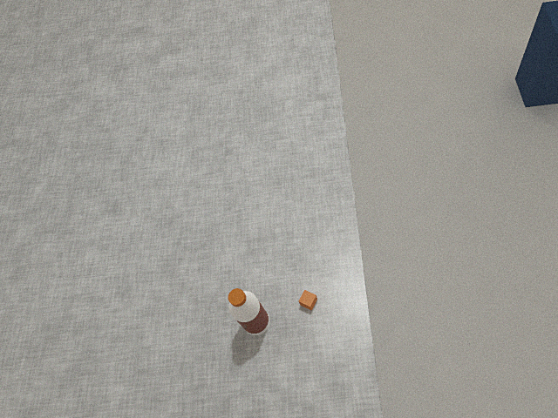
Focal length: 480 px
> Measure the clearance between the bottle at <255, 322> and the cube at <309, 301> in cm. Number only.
6.8
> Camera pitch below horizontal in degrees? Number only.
60
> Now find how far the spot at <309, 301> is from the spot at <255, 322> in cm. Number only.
12.3
